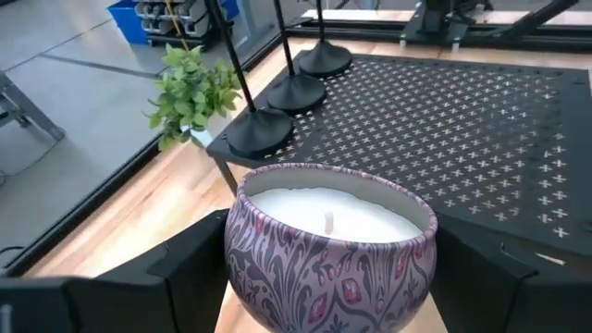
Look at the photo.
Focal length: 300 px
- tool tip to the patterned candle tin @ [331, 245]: 0.042 metres
